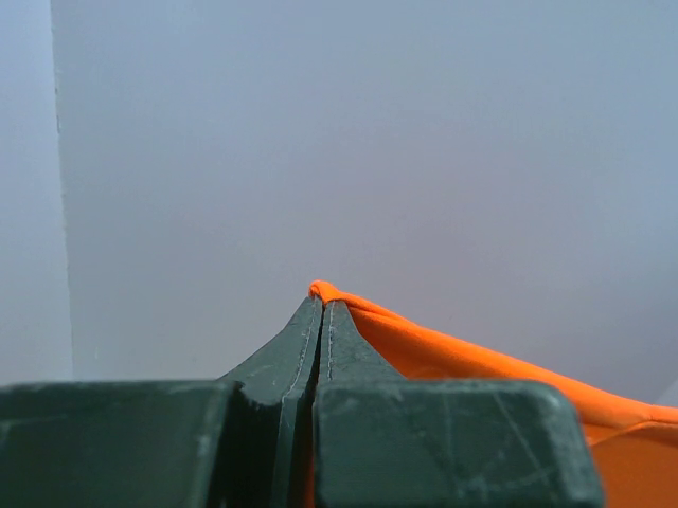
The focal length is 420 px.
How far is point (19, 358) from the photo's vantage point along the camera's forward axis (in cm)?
57.3

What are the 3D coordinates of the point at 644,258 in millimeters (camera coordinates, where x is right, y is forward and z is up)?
(529, 717, 2)

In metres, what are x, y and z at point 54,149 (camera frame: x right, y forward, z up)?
(-0.398, 0.568, 0.153)

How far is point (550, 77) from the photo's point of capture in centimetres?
56.4

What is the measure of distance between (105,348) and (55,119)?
0.41 m

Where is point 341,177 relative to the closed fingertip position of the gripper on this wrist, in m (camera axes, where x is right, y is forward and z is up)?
(0.005, 0.470, 0.140)

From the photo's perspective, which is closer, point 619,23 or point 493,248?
point 619,23

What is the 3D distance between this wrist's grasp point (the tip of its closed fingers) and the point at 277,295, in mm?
579

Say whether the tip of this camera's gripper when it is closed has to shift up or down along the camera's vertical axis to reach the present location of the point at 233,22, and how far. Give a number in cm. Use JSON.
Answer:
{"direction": "up", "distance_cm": 31.3}

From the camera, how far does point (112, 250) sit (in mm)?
659

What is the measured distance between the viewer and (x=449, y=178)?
0.63 metres

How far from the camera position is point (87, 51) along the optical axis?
1.705ft

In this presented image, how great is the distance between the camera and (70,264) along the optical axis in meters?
0.67

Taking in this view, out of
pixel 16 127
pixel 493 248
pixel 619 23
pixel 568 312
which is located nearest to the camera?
pixel 16 127

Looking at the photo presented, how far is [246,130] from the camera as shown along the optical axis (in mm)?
579

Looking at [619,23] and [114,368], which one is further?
[114,368]

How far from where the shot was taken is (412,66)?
21.61 inches

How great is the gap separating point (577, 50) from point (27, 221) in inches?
29.99

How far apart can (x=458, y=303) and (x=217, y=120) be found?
1.637 feet

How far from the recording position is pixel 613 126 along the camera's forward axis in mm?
601

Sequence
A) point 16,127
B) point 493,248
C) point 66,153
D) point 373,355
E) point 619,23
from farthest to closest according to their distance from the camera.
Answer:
point 493,248 > point 66,153 > point 619,23 > point 16,127 > point 373,355

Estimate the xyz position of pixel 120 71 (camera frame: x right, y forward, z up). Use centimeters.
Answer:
(-28.8, 53.4, 24.6)

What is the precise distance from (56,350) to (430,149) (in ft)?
2.24

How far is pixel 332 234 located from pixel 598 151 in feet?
1.39

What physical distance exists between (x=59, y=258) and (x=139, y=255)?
113mm

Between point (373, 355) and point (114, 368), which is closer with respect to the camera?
point (373, 355)

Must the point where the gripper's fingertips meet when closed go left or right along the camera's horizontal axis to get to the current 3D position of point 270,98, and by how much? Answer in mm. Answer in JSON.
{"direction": "left", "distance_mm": 91}
